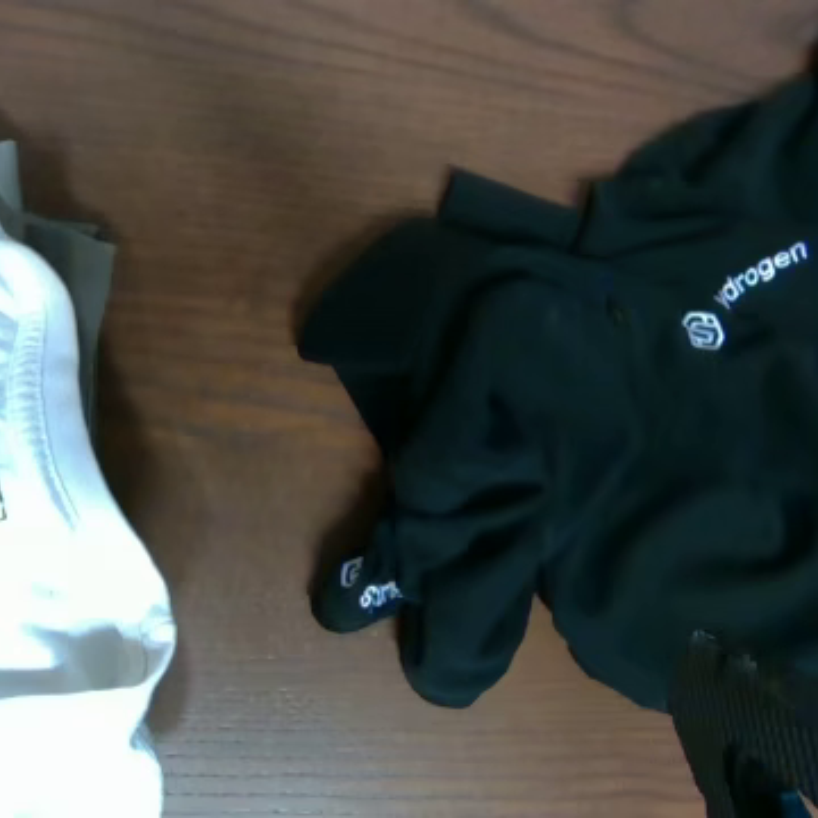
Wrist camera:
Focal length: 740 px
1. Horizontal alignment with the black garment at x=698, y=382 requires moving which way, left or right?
right
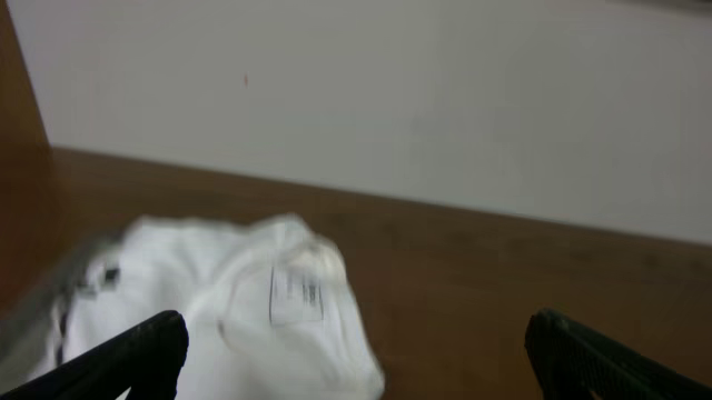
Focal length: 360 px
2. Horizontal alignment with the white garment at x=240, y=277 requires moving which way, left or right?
left
